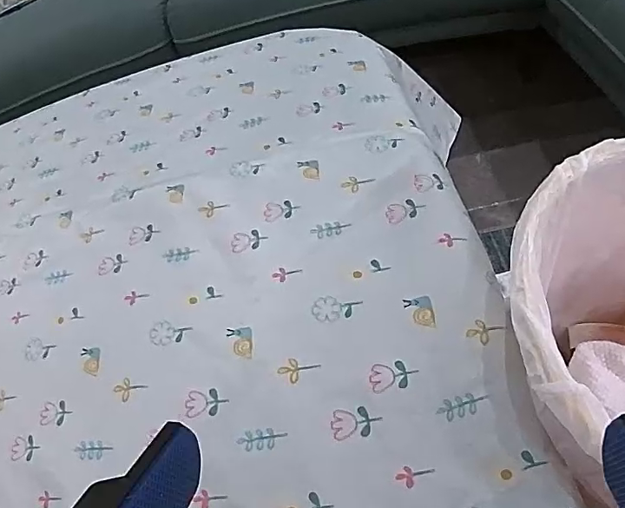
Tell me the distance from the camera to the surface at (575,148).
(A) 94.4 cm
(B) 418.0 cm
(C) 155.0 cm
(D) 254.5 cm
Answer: A
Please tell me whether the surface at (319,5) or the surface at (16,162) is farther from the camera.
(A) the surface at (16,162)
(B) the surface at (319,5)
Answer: B
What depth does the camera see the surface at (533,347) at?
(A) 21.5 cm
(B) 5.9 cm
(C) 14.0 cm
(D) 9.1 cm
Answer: A
